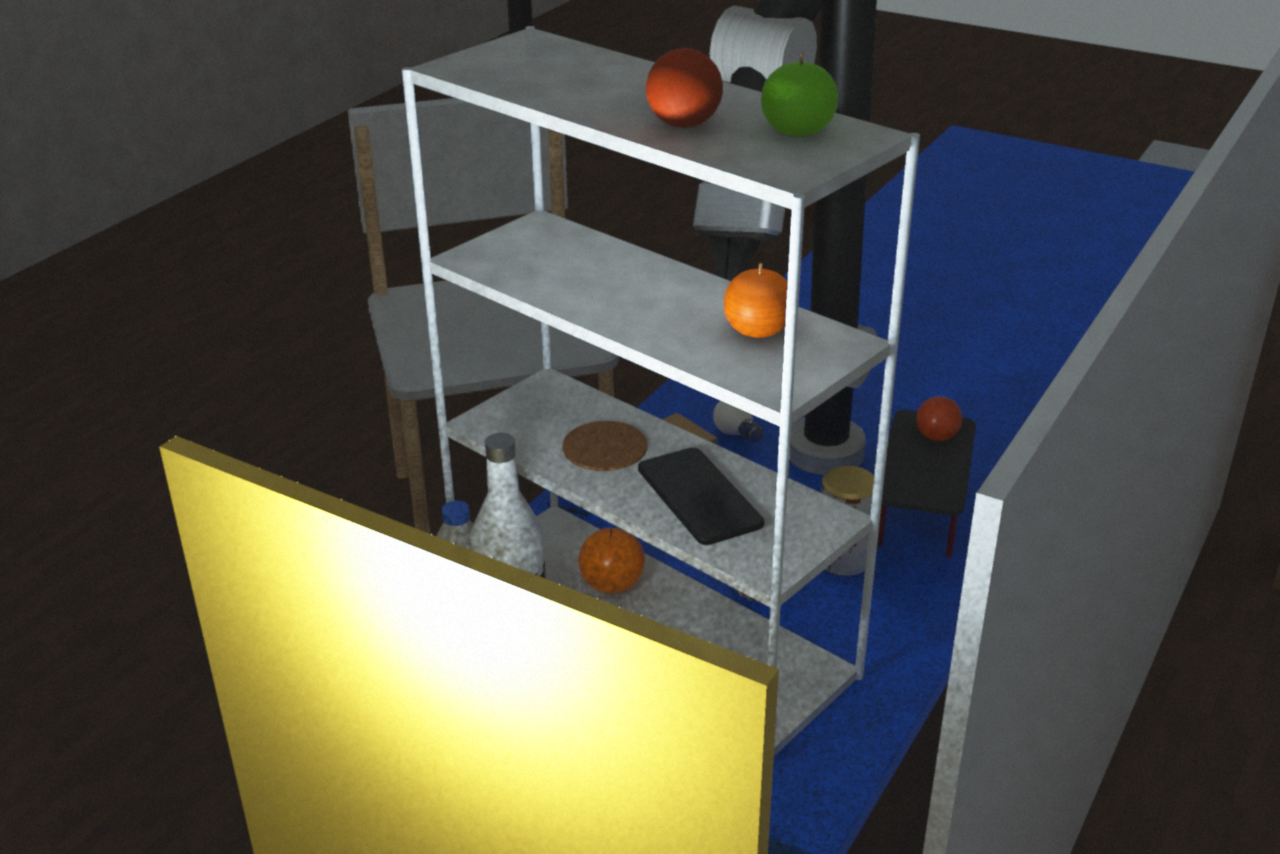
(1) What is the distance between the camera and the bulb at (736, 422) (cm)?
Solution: 193
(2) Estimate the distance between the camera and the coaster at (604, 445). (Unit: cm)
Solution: 155
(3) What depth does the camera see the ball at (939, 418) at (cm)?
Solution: 177
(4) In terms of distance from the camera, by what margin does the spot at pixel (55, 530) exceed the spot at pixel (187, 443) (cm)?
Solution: 176
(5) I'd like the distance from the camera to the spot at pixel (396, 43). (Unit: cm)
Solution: 524
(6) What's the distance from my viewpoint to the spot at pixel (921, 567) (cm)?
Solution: 172
